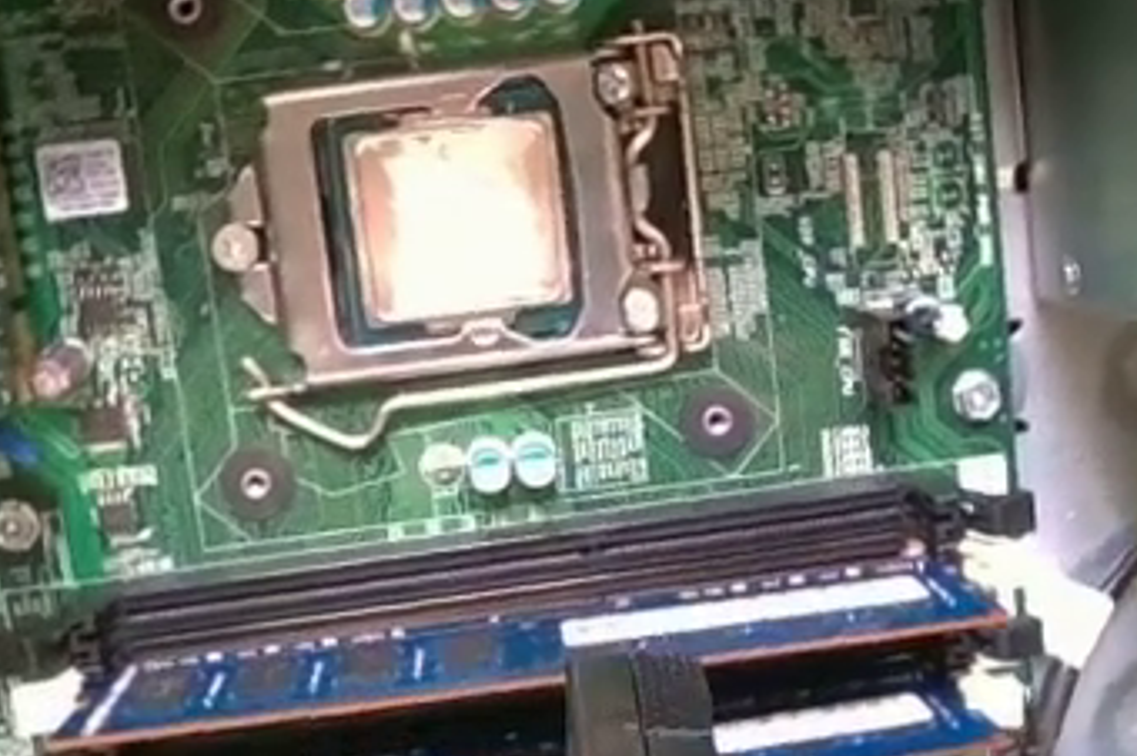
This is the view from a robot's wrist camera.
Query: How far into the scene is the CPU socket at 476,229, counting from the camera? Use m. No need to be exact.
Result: 0.21
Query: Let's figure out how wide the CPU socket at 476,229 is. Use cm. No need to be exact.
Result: 5
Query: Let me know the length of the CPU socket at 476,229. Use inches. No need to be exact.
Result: 3
